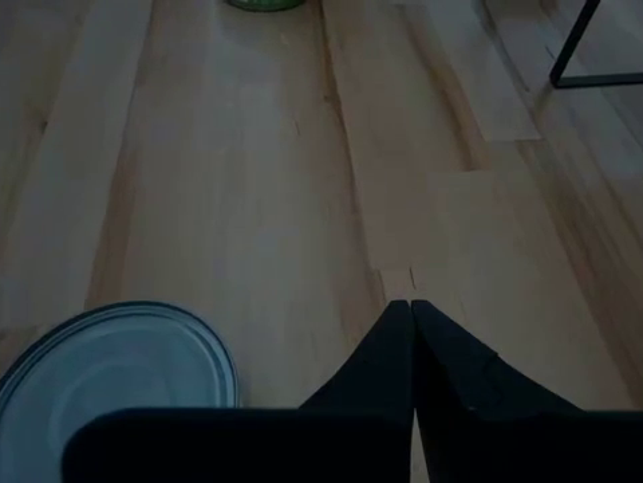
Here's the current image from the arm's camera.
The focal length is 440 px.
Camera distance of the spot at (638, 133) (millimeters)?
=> The spot at (638, 133) sits about 289 millimeters away.
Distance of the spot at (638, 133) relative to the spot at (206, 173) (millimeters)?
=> They're about 298 millimeters apart.
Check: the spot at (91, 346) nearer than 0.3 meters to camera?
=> yes
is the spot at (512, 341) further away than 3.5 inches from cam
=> yes
